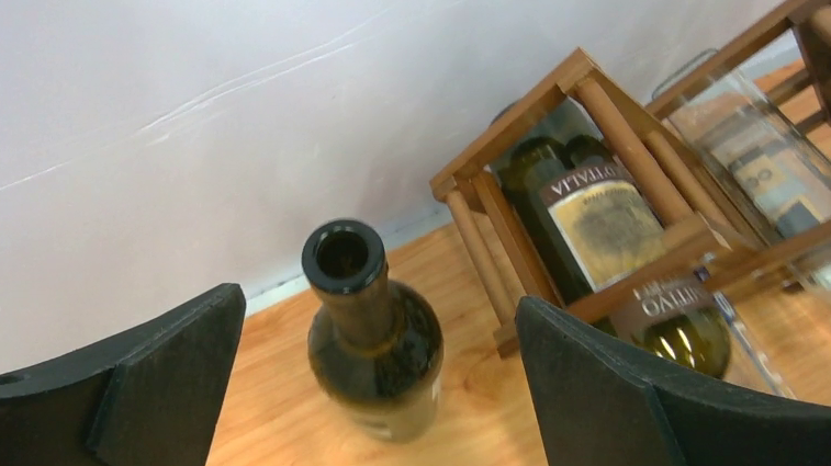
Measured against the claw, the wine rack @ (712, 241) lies right.
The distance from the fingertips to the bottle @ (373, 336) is 0.065 m.
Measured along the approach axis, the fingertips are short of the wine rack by 0.051 m.
